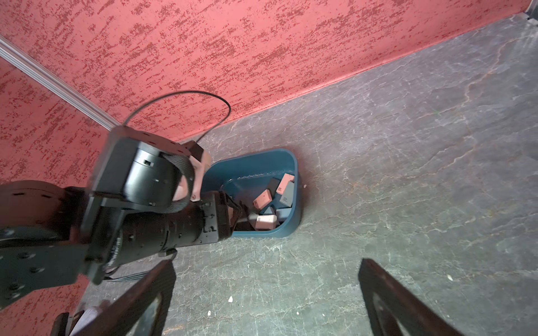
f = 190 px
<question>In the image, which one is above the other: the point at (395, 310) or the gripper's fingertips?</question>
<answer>the gripper's fingertips</answer>
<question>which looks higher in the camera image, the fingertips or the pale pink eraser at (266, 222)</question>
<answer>the pale pink eraser at (266, 222)</answer>
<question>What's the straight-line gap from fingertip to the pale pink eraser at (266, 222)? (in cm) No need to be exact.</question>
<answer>26 centimeters</answer>
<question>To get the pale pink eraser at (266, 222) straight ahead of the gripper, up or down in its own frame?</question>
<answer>down</answer>
